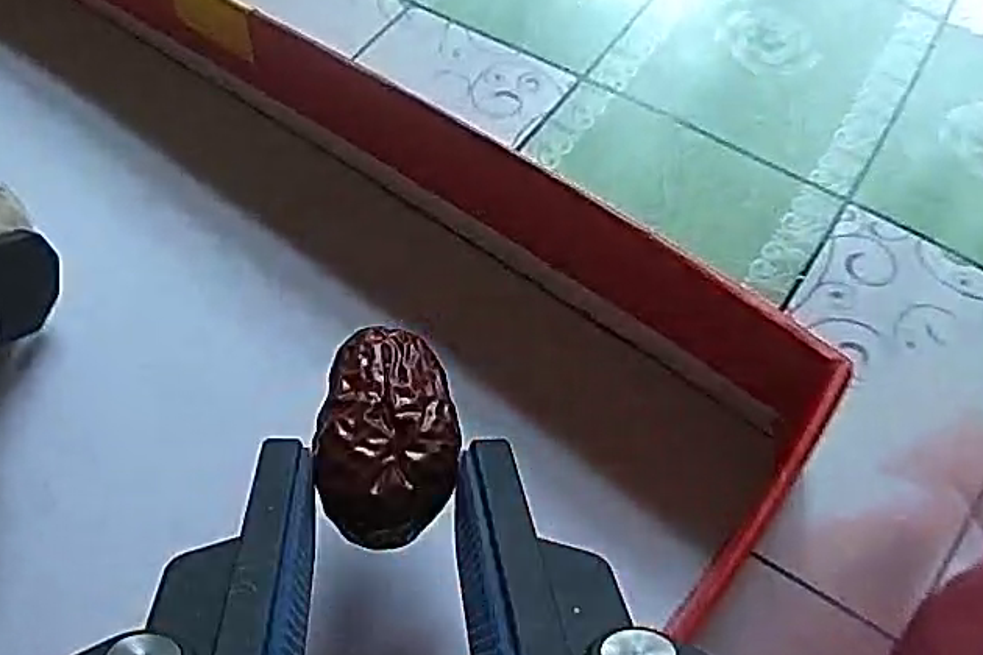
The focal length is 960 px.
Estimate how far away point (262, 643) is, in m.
0.082
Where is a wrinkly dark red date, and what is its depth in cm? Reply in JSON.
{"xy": [387, 434], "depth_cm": 12.2}
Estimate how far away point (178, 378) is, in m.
0.166
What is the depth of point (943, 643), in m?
0.117
